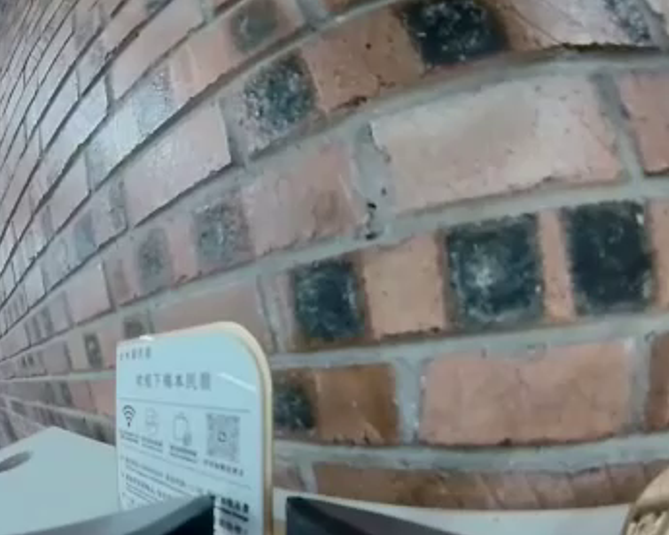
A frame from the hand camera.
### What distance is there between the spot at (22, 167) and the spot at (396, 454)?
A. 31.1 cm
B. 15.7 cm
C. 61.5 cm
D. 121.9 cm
C. 61.5 cm

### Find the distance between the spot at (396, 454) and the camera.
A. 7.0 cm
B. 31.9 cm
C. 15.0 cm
C. 15.0 cm

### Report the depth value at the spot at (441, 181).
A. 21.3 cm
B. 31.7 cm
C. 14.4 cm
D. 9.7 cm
C. 14.4 cm

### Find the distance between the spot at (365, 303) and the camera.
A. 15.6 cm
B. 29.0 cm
A. 15.6 cm

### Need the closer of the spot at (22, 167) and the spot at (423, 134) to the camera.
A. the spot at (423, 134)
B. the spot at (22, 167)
A. the spot at (423, 134)

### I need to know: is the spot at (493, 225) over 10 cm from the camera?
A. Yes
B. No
A. Yes

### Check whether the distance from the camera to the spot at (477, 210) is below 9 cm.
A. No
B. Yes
A. No

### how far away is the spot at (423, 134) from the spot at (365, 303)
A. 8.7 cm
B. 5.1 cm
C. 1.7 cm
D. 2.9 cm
A. 8.7 cm

